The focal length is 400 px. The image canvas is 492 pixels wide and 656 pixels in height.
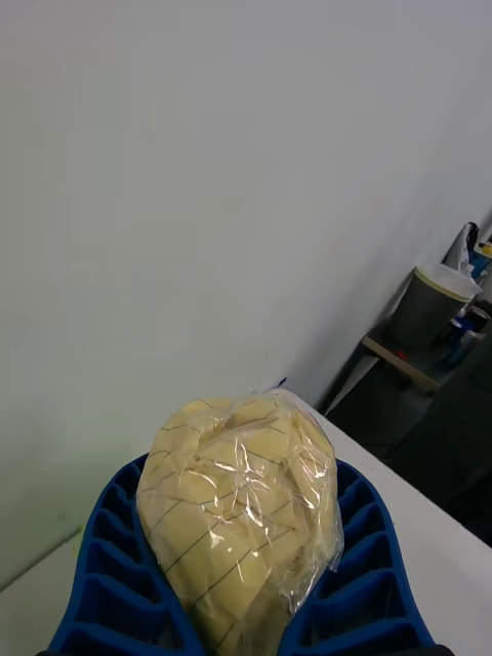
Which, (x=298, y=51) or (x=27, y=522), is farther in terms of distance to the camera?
(x=27, y=522)

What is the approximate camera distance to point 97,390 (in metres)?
0.311

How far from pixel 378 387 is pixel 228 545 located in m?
2.564

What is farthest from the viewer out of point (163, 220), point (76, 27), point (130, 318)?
point (130, 318)

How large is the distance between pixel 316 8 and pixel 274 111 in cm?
6.3

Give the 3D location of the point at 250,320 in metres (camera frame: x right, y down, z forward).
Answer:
(0.007, -0.012, 0.472)

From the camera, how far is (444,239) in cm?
149.8

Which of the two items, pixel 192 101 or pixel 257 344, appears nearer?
pixel 192 101

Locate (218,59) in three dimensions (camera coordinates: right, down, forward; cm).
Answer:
(-1.4, -14.8, 21.8)

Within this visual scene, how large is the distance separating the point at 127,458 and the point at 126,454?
11mm

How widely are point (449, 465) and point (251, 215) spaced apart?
34.54 inches

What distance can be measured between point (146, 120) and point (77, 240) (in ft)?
0.235

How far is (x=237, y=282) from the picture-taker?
0.390 m

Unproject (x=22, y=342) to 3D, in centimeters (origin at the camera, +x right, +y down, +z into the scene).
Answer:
(-12.5, 0.7, 22.5)

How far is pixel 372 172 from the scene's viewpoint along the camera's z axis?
507 mm

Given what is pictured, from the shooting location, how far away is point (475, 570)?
1.887 feet

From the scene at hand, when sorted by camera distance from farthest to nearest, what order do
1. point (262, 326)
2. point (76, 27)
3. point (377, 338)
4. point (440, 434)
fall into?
point (377, 338)
point (440, 434)
point (262, 326)
point (76, 27)

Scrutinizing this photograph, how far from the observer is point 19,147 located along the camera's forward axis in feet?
0.539

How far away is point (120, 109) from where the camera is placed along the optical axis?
189 millimetres

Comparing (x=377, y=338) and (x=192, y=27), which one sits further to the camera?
(x=377, y=338)

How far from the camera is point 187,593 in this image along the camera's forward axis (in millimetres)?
84

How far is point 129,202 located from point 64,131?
0.187 feet

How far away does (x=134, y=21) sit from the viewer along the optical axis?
17.1cm
